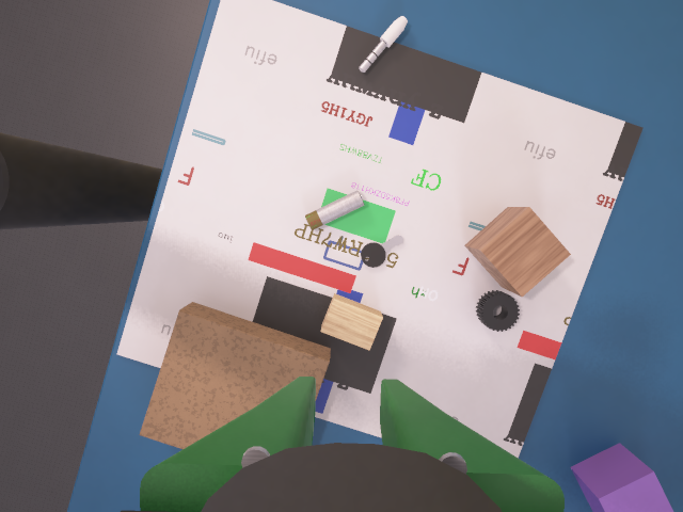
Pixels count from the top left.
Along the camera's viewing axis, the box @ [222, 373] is 406 mm out.
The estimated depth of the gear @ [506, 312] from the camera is 427 mm.
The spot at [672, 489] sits 459 mm from the camera.
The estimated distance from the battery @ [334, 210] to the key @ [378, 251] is 53 mm.
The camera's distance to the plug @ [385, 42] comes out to 410 mm.
